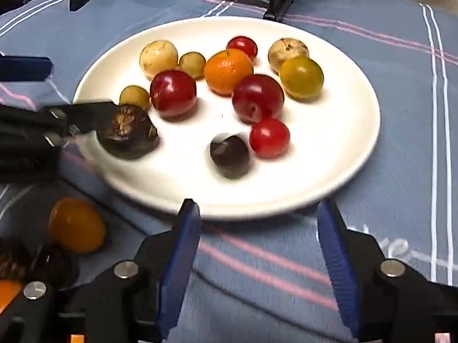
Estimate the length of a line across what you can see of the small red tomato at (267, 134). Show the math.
Physical size ~ 3.0 cm
Edge pixels: (260, 121), (280, 157)
Apparent size = sqrt((280 - 260)**2 + (157 - 121)**2) = 41 px
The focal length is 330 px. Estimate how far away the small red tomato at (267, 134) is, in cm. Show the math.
Distance from the camera = focal length * physical size / apparent size = 330 * 3.0 / 41 = 24.1 cm
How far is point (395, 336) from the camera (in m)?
0.05
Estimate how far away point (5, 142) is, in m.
0.10
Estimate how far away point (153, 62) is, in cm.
28.5
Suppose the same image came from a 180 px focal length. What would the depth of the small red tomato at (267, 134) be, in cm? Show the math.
Distance from the camera = focal length * physical size / apparent size = 180 * 3.0 / 41 = 13.2 cm
